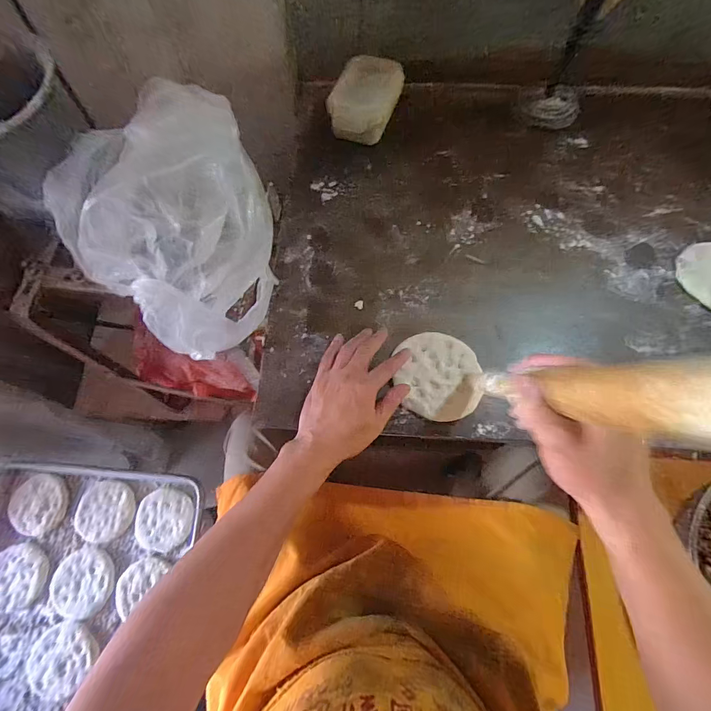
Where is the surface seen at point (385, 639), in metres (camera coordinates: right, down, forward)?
(0.033, 0.314, 0.394)

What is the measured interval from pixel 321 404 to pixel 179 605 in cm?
21.0

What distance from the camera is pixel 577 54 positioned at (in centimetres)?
53.2

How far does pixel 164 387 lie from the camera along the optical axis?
25.46 inches

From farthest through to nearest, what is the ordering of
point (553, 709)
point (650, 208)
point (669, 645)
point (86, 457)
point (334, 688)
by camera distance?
point (86, 457) → point (650, 208) → point (553, 709) → point (334, 688) → point (669, 645)

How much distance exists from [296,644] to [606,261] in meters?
0.61

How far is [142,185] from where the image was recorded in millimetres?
274

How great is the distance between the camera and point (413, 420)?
0.43 m

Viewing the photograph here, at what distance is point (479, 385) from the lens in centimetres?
42.7

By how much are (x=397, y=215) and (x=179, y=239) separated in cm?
33.2

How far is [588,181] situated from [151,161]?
588 mm

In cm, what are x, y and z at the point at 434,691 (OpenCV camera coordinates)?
(7.3, 31.2, 33.0)

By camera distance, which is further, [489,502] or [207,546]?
[489,502]

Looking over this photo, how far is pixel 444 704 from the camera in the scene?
322 millimetres

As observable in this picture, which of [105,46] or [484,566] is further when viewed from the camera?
[105,46]

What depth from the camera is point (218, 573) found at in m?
0.30

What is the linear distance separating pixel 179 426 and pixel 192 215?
1.01 meters

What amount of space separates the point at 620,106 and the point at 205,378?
31.92 inches

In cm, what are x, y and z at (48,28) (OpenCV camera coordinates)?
(-43.9, -46.9, 50.9)

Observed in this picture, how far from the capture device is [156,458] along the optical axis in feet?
3.62

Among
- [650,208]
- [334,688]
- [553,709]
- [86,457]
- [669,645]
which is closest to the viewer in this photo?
[669,645]

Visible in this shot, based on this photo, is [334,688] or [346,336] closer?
[334,688]

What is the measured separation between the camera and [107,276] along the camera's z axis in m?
0.33
